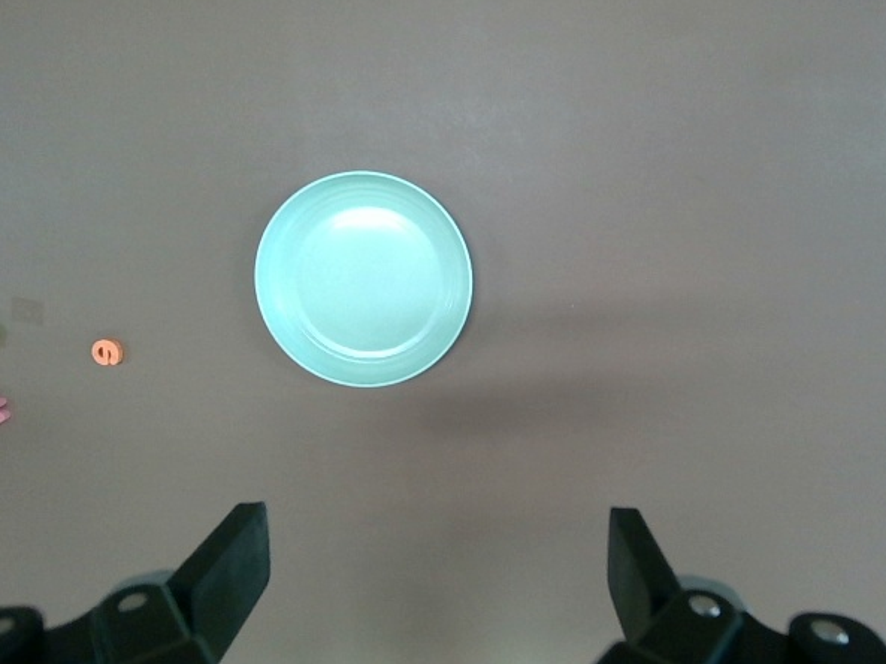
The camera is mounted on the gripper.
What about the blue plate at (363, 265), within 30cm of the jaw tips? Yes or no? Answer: No
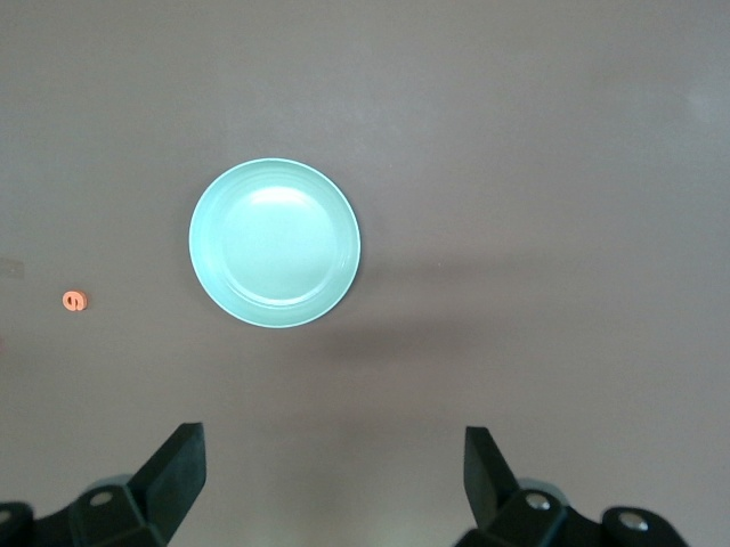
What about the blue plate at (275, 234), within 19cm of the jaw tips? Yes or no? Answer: No
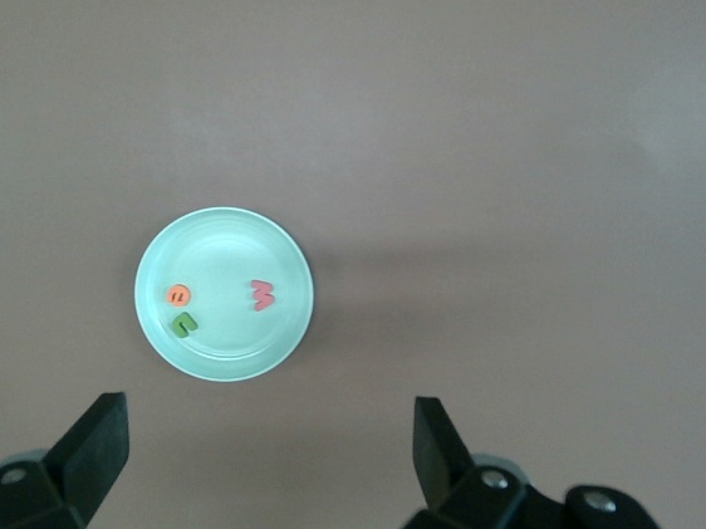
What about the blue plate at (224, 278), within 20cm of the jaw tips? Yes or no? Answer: No
